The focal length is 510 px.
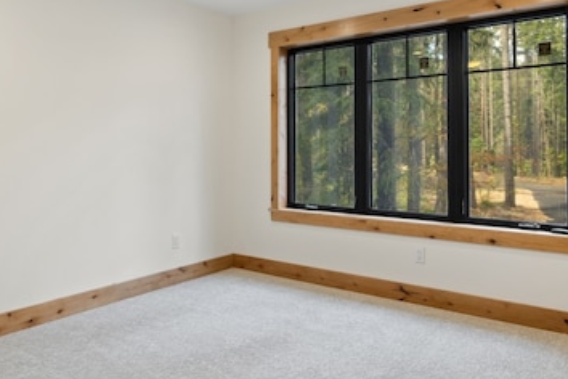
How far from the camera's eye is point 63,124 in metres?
3.65

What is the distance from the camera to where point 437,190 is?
13.8 feet

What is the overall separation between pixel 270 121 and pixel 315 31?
953 millimetres

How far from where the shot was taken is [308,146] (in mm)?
4974

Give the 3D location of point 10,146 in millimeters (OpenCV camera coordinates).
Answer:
(-1849, -291, 3340)

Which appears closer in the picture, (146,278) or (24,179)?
(24,179)

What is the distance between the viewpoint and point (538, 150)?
147 inches

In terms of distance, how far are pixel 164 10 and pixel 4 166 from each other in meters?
1.98

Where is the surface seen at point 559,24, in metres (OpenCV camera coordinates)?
(1.93, -1.16, 3.58)

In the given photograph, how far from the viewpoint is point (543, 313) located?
3599mm

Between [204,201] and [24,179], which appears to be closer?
[24,179]

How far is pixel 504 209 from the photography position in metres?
3.91

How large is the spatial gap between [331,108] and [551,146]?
6.16 ft

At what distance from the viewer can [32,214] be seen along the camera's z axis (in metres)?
3.51

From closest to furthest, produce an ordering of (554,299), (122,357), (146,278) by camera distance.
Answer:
(122,357), (554,299), (146,278)

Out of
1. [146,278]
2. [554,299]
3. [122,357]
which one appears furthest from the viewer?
[146,278]

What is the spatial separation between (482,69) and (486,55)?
113 mm

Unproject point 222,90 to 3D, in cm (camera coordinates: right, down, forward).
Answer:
(-63, -101, 508)

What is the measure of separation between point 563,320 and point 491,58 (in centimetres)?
190

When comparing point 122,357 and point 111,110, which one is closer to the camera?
point 122,357

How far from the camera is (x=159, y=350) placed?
313 cm

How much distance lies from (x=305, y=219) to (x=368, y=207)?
58 cm

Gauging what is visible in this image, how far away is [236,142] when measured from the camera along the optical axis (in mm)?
5190
